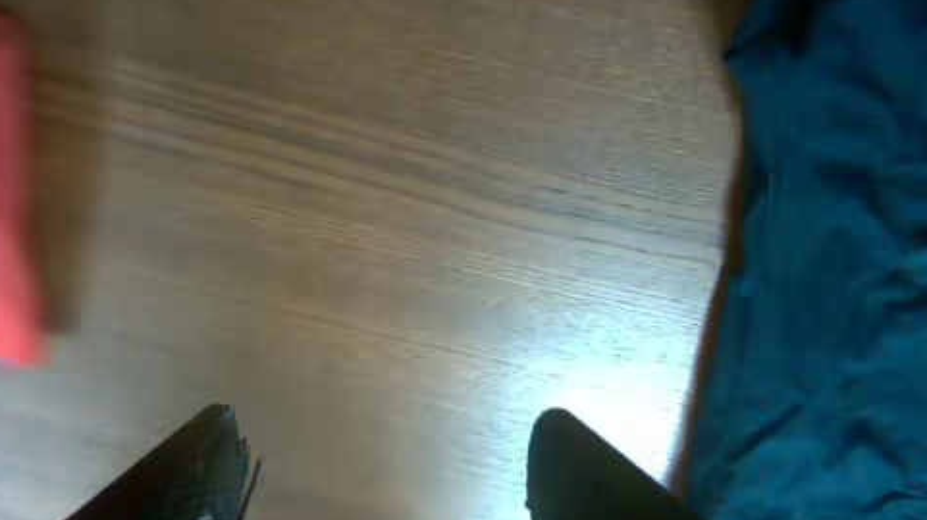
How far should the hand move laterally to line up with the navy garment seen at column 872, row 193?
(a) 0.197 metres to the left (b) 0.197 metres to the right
b
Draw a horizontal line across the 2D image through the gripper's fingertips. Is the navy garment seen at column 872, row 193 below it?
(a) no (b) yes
a
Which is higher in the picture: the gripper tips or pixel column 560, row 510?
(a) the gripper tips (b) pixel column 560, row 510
a
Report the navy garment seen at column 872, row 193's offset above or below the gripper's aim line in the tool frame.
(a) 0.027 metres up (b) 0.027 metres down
b
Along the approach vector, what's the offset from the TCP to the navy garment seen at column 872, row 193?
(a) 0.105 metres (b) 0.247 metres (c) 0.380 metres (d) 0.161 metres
d
